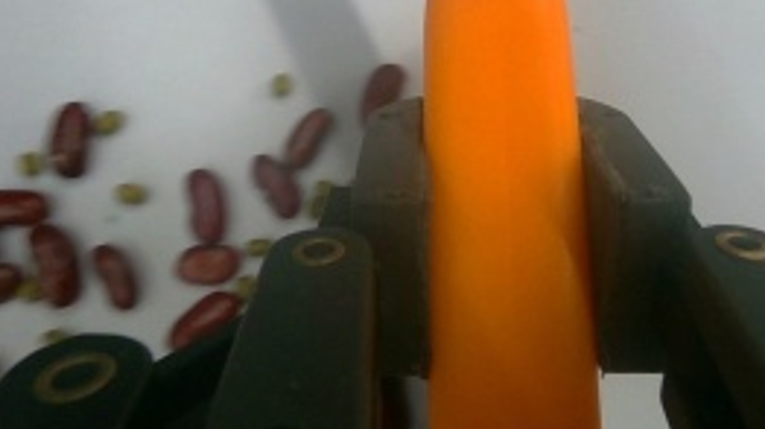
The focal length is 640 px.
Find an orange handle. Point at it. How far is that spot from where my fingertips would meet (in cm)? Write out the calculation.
Where the fingertips would meet: at (495, 197), depth ≈ 11.2 cm
Orange handle: at (512, 375), depth ≈ 7.7 cm
Forward = object depth − fingertip depth = 7.7 − 11.2 = -3.5 cm
Right of the fingertips ≈ -0.1 cm
Down from the fingertips ≈ 2.0 cm
Straight-line distance = √(forward² + right² + down²) = √((-3.5)² + (-0.1)² + 2.0²) = 4.0 cm
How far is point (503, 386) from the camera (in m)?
0.077
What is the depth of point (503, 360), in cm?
7.7
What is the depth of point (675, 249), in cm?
7.6
